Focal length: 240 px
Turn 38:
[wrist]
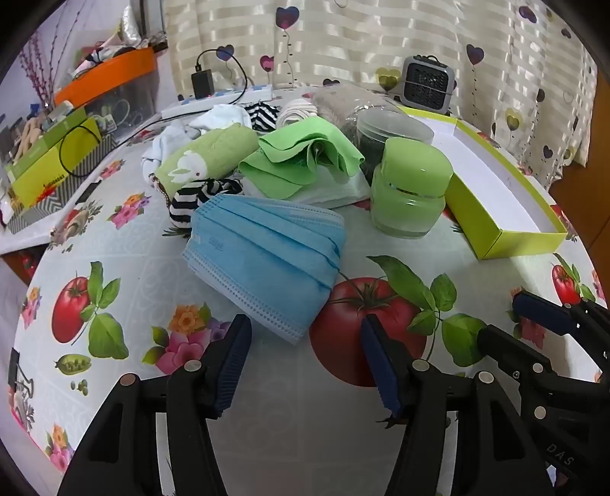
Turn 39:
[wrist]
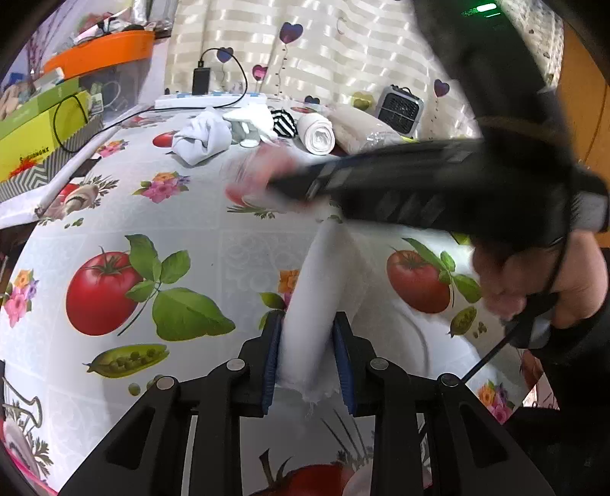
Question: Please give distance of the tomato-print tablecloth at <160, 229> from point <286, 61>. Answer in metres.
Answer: 0.573

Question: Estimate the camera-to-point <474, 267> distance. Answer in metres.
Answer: 0.100

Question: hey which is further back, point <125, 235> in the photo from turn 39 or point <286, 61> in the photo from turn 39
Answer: point <286, 61> in the photo from turn 39

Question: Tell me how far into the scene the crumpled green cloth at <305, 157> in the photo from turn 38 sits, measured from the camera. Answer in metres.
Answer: 0.162

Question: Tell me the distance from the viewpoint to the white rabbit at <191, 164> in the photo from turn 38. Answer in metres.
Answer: 0.184

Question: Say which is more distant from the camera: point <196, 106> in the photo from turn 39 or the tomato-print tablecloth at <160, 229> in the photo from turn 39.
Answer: point <196, 106> in the photo from turn 39

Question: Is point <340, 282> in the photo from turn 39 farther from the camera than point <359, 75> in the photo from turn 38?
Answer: no

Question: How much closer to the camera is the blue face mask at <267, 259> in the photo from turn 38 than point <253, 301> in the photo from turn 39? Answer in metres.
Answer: 0.025

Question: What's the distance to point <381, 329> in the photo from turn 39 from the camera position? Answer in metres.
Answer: 0.143

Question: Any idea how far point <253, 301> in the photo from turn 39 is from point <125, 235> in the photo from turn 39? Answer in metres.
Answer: 0.119

